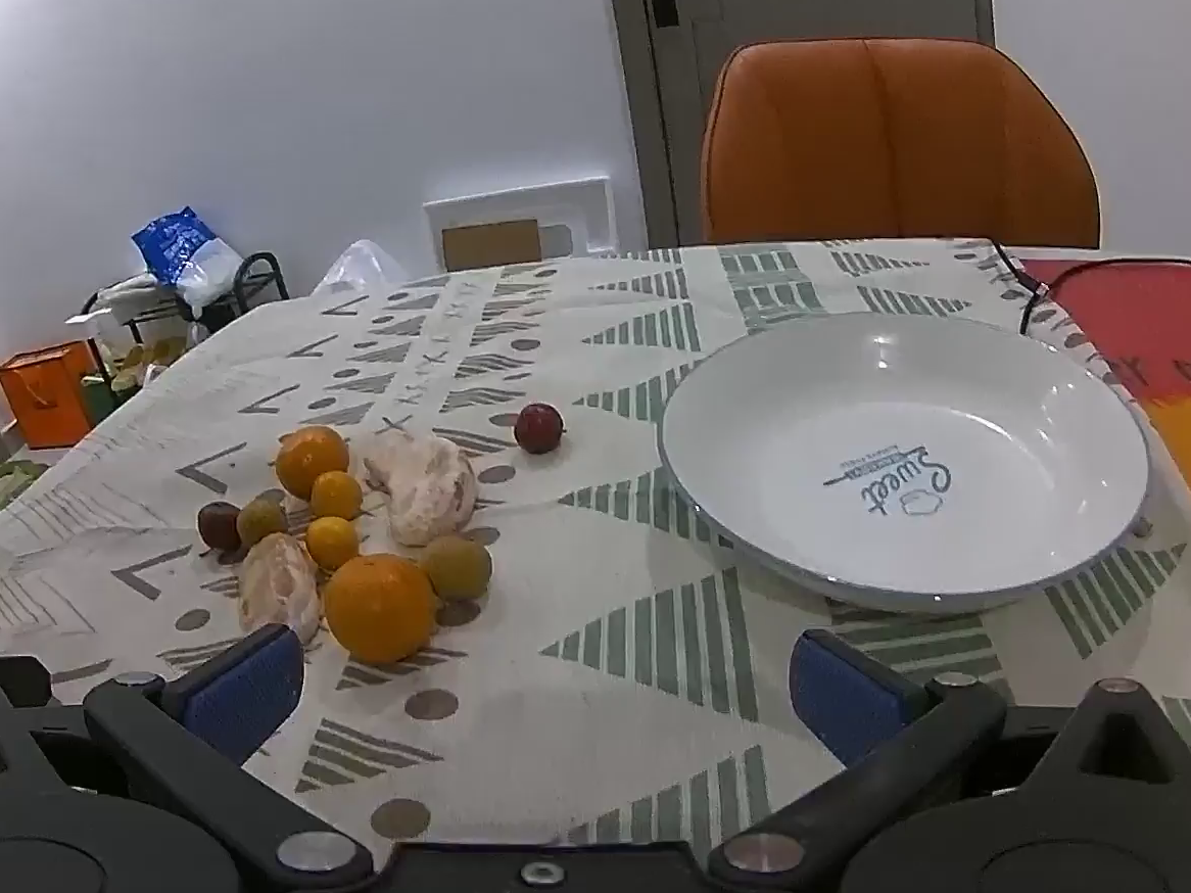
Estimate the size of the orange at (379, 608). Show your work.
Actual size ~ 4.0 cm
Endpoints: (379, 554), (379, 663)
Apparent size = 663 - 554 = 109 px
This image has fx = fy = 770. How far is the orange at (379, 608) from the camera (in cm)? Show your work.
Depth = focal length * actual size / apparent size = 770 * 4.0 / 109 = 28.3 cm
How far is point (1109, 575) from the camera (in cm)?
23.4
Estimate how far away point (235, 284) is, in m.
1.885
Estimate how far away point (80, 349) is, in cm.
216.4
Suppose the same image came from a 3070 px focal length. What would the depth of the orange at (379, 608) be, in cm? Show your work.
Depth = focal length * actual size / apparent size = 3070 * 4.0 / 109 = 112.7 cm
